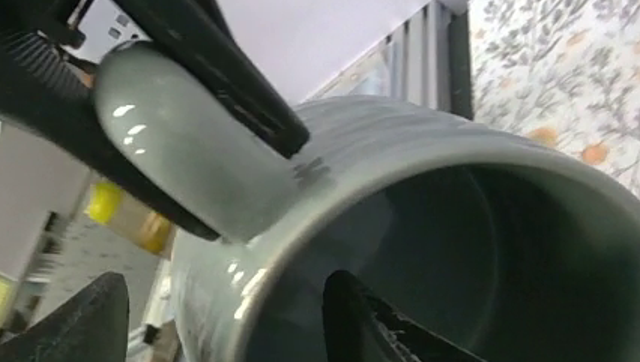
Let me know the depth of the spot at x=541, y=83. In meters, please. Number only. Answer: 0.581
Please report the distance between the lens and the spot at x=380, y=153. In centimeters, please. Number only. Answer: 11.2
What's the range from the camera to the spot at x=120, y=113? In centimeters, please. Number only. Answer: 10.7
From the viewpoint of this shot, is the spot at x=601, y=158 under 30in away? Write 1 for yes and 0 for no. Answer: 1
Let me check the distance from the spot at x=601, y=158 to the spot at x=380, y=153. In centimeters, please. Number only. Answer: 41.9
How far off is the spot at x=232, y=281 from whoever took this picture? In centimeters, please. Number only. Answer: 11.1
